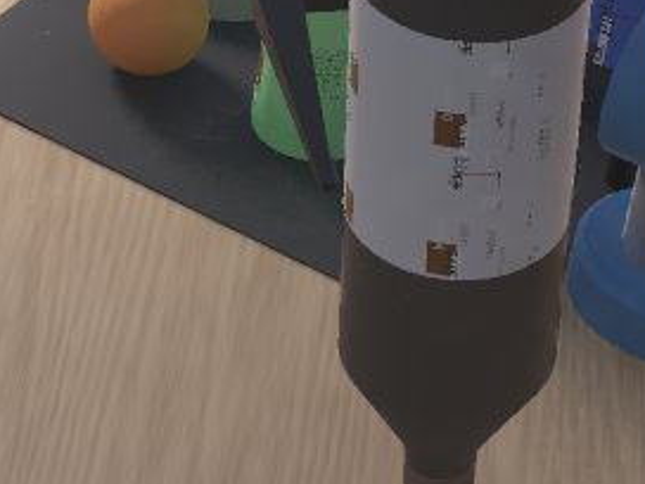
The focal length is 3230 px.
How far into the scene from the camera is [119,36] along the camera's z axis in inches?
68.64

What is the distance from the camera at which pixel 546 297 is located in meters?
1.248

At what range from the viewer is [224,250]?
1675mm

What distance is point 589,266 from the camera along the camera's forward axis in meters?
1.647

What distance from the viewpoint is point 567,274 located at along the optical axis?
167.8cm

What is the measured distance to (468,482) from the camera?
134.3 cm

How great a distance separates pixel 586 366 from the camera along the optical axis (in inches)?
64.59

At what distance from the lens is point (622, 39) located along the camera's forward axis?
1761mm
